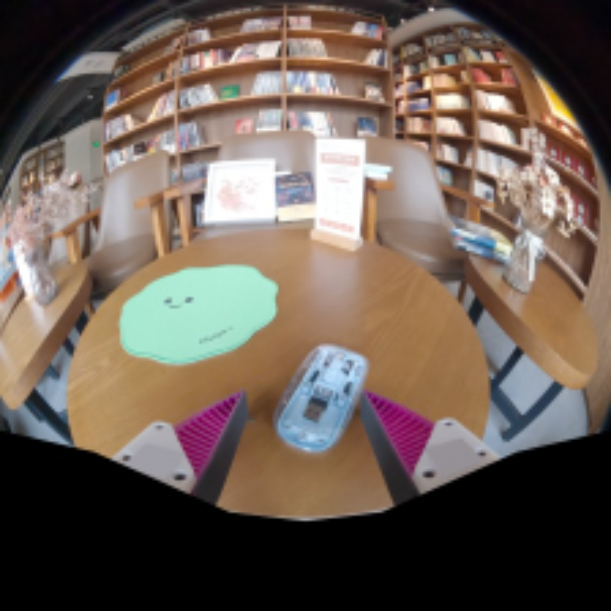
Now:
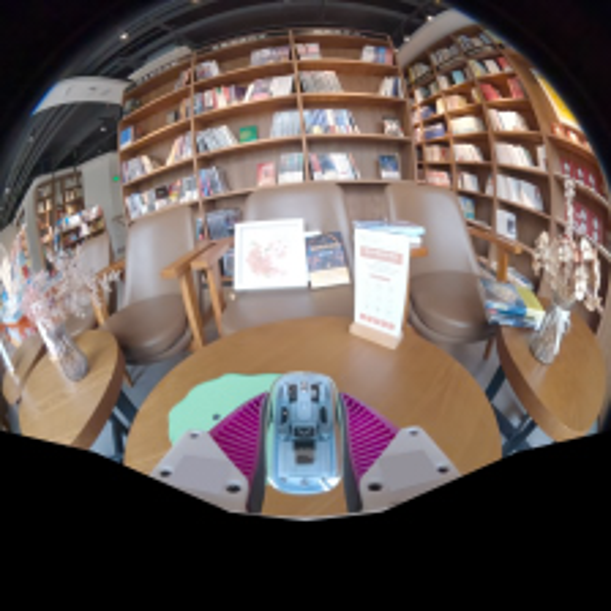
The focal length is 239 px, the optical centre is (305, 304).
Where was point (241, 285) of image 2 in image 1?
[210, 217]
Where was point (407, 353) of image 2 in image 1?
[367, 254]
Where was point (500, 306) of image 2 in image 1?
[467, 235]
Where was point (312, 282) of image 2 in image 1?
[279, 216]
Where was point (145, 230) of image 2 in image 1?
[123, 176]
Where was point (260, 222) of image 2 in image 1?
[233, 162]
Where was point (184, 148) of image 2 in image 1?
[166, 106]
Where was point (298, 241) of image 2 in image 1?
[269, 179]
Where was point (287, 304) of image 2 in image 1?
[253, 232]
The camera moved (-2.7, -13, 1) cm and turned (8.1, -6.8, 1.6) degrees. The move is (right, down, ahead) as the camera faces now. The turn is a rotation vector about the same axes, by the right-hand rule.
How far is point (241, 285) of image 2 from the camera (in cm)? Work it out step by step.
In image 1: (210, 217)
Lens distortion: too large to triangulate
Depth by eye ≈ 94.7 cm
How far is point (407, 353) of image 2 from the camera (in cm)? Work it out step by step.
In image 1: (367, 254)
Lens distortion: too large to triangulate
Depth by eye ≈ 42.6 cm
